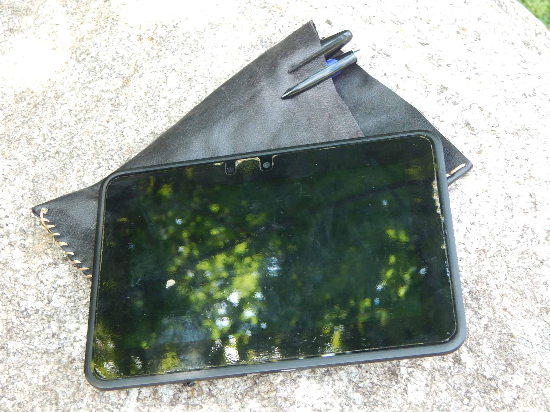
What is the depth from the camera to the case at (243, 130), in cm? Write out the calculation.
Opposite edges: (85, 276), (376, 80)
Physical size parallel to the image plane: about 19.8 cm
Apparent size = sqrt((376 - 85)^2 + (276 - 80)^2) = 351 px
Focal length: about 1090 px
Distance from the camera = focal length * physical size / apparent size = 1090 * 19.8 / 351 = 61.5 cm
